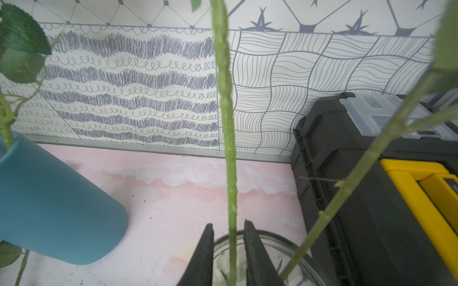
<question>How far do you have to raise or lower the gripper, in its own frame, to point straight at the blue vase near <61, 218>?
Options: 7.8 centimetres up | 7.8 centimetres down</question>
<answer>7.8 centimetres down</answer>
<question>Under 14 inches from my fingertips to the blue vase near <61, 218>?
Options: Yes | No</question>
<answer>Yes</answer>
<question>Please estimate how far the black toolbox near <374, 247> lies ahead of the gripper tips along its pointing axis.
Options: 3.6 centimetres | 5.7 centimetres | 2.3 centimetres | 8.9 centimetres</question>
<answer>3.6 centimetres</answer>
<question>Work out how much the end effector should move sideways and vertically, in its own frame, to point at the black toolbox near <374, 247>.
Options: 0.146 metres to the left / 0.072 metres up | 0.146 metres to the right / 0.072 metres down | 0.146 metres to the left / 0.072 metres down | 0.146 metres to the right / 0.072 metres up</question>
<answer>0.146 metres to the right / 0.072 metres down</answer>
